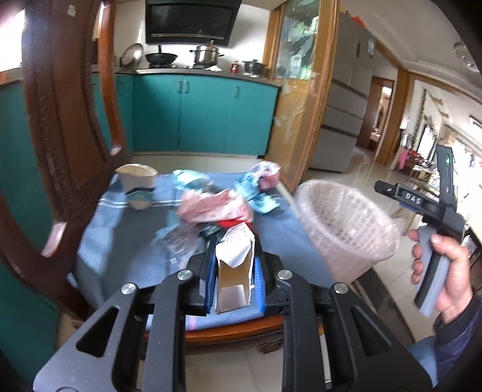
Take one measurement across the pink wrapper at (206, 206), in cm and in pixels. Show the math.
Real size ≈ 12.8 cm
Edge pixels: (179, 206), (249, 206)
Size in the image = 249 - 179 = 70 px
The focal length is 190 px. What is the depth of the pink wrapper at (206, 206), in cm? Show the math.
Distance from the camera = focal length * real size / size in the image = 190 * 12.8 / 70 = 34.7 cm
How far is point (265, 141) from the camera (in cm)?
180.7
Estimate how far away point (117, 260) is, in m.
0.24
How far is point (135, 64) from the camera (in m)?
1.24
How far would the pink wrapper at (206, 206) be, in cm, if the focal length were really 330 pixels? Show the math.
Distance from the camera = focal length * real size / size in the image = 330 * 12.8 / 70 = 60.3 cm
